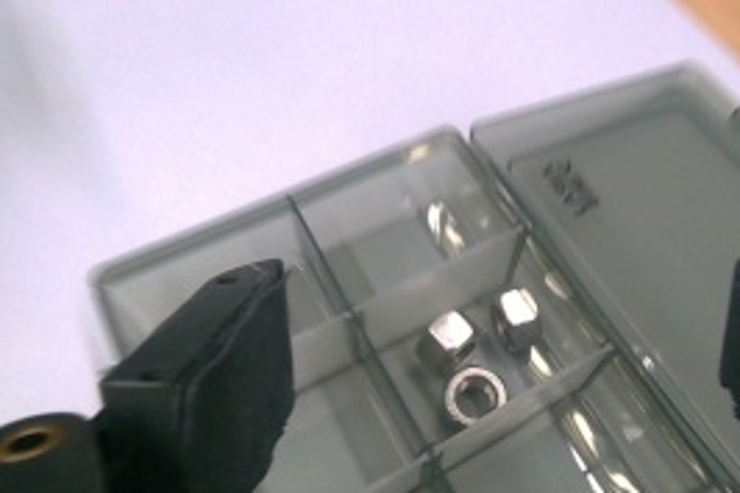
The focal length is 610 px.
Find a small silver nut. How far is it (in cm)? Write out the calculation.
Position in the image: (516, 310)
Endpoints: (510, 290), (525, 349)
Span in pixels = √((525 - 510)² + (349 - 290)²) = 61 px
Real span ≈ 2.2 cm
Depth = focal length × real span / span in pixels = 610 × 2.2 / 61 = 22.0 cm
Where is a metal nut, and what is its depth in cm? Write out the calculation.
Position in the image: (477, 388)
Endpoints: (445, 409), (498, 378)
Span in pixels = √((498 - 445)² + (409 - 378)²) = 61 px
Real span ≈ 2.1 cm
Depth = focal length × real span / span in pixels = 610 × 2.1 / 61 = 21.0 cm
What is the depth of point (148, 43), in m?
0.290
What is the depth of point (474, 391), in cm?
21.1
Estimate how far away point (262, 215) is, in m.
0.202
